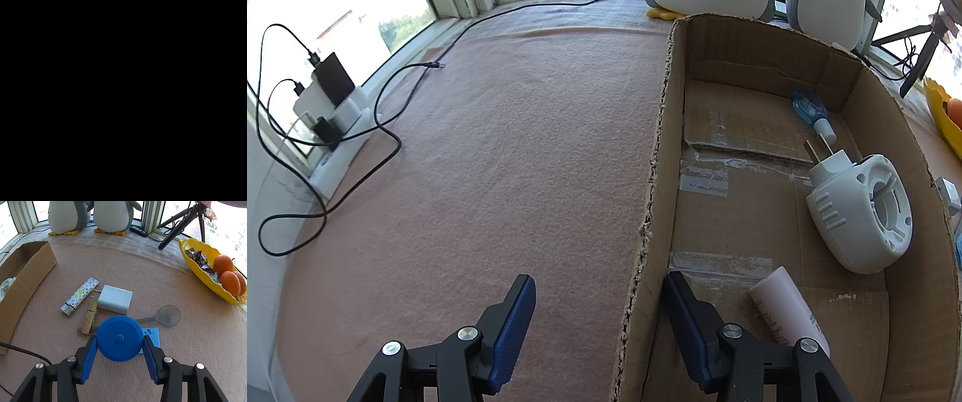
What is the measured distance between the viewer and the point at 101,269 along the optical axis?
22.5 centimetres

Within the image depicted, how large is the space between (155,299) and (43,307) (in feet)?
0.688

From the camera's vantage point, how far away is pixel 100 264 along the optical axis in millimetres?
233

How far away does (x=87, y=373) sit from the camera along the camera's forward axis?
0.069 meters

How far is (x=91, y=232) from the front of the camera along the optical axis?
0.325 metres

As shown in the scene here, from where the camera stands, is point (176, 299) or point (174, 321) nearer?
point (174, 321)

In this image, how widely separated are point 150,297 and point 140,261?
0.098 metres

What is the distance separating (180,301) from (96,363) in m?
0.182

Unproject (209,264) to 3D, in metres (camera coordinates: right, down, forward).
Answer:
(0.278, -0.125, 0.269)

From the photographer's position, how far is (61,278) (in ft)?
0.688

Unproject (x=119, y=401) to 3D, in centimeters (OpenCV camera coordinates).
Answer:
(-0.4, 13.7, 11.0)

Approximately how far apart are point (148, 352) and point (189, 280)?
21.7cm

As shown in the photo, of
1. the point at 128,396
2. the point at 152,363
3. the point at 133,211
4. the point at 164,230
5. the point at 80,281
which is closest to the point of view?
the point at 152,363

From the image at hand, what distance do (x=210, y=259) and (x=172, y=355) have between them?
0.327 meters

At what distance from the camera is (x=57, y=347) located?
14.2 centimetres

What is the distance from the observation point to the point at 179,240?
211 millimetres

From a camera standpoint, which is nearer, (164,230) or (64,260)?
(64,260)

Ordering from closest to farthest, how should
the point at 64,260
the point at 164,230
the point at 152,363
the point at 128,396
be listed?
the point at 152,363
the point at 128,396
the point at 64,260
the point at 164,230

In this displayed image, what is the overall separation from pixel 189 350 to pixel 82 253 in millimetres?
312

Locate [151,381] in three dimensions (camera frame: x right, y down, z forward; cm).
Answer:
(4.1, 11.3, 12.7)

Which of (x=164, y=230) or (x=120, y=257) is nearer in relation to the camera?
(x=120, y=257)

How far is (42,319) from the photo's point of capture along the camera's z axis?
0.533 ft

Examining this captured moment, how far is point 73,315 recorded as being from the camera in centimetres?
17.1
